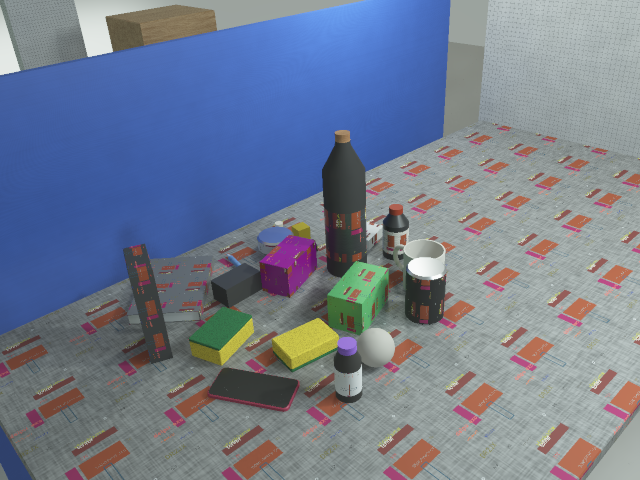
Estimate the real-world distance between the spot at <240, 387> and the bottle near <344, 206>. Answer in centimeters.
41 centimeters

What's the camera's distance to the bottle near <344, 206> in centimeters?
117 centimeters

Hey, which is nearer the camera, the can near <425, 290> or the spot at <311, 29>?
The can near <425, 290>

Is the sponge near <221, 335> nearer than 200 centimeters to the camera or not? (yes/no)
Yes

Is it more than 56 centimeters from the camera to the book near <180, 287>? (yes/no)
Yes

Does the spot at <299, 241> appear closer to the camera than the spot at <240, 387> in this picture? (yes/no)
No

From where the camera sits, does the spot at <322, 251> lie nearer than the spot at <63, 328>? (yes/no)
No

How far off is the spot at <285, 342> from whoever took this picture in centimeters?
103 centimeters

